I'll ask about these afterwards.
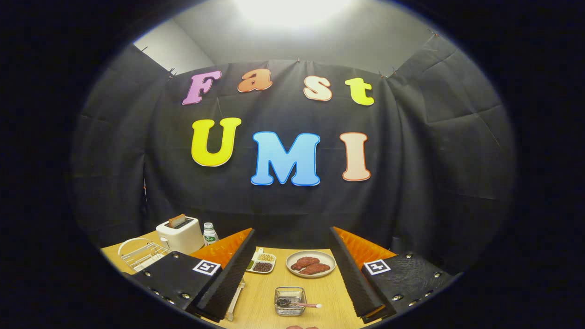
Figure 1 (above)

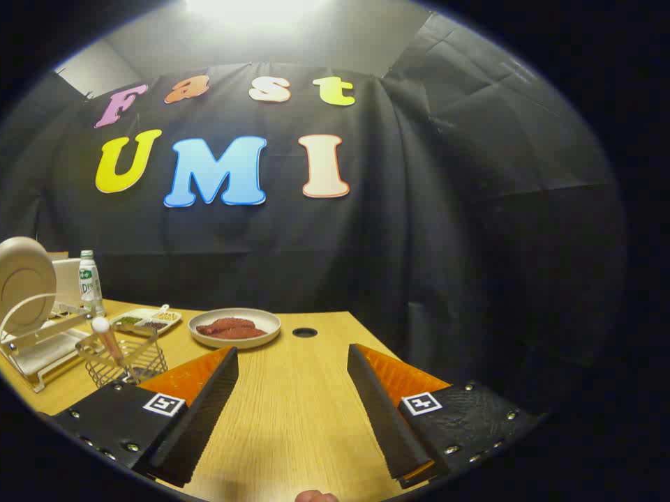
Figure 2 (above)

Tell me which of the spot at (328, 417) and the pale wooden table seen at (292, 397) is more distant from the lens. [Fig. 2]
the pale wooden table seen at (292, 397)
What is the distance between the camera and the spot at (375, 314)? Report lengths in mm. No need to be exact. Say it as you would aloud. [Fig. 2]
seven hundred seventy-six millimetres
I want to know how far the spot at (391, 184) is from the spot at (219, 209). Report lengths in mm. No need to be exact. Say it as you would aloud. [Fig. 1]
nine hundred fifty-eight millimetres
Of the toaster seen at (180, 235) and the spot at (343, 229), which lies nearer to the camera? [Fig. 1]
the toaster seen at (180, 235)
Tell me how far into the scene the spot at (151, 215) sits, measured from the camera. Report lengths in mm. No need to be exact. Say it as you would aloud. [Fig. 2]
five hundred sixty-six millimetres
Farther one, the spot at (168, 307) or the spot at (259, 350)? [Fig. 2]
the spot at (168, 307)
